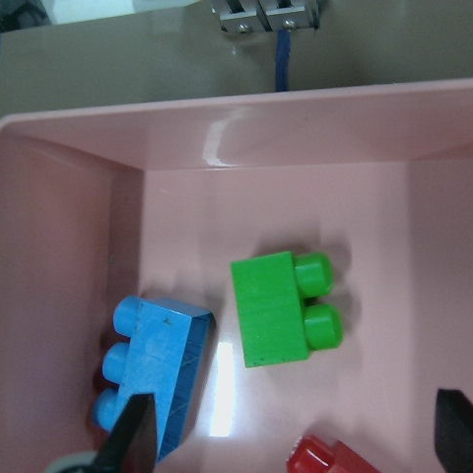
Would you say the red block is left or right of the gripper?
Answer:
Right
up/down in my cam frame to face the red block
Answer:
Down
